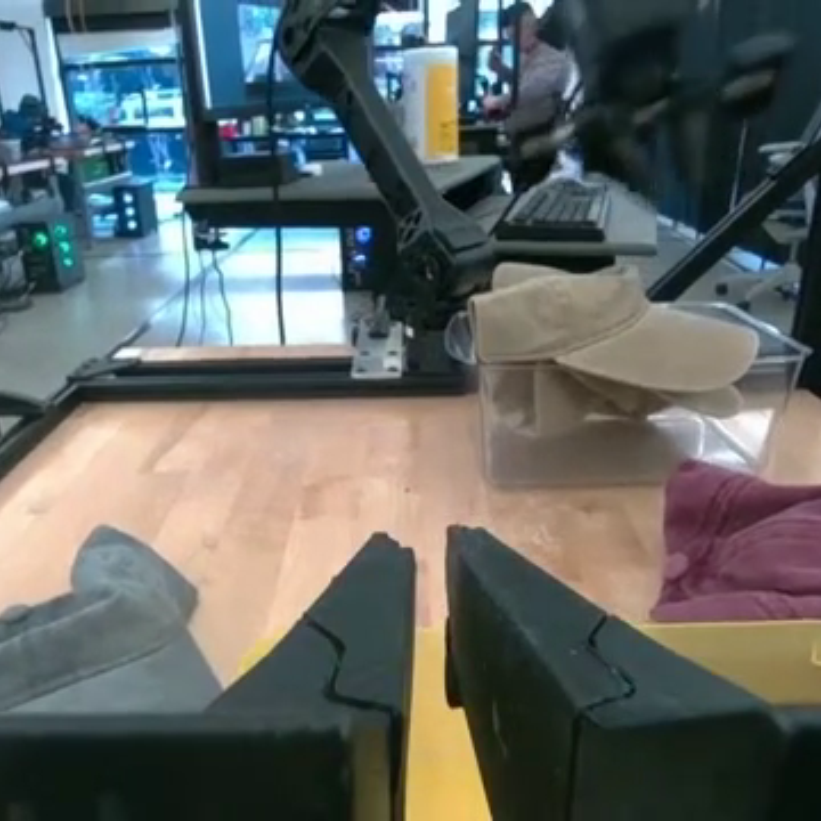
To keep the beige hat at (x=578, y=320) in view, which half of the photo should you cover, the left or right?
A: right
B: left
B
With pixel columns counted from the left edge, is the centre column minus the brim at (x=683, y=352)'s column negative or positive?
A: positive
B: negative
B
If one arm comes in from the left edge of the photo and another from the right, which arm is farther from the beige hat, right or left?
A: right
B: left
B
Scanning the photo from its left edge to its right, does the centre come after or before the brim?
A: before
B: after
A
